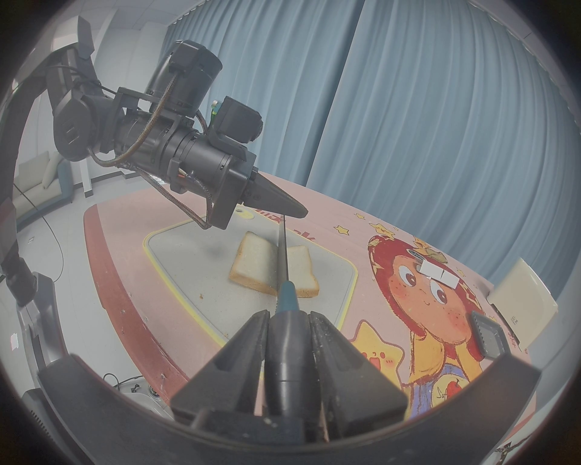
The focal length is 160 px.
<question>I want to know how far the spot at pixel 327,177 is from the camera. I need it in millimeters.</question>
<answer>~999mm</answer>
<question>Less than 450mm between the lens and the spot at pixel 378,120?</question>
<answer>Nope</answer>
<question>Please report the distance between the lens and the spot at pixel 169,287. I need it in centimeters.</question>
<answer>~12.9cm</answer>
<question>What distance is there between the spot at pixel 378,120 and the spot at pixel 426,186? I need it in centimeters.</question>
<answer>~49.7cm</answer>
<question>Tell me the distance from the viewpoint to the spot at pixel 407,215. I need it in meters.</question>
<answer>~0.852m</answer>
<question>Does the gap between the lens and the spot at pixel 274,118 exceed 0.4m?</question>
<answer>Yep</answer>
